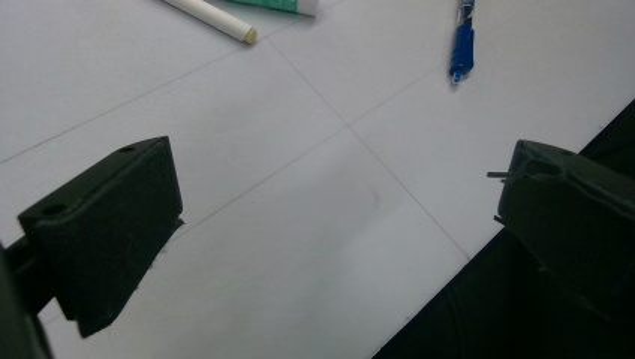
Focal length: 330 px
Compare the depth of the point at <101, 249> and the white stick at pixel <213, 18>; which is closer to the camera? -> The point at <101, 249>
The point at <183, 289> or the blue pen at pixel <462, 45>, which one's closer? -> The point at <183, 289>
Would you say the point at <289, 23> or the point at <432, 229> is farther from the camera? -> The point at <289, 23>
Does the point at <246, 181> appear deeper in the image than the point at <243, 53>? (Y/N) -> N
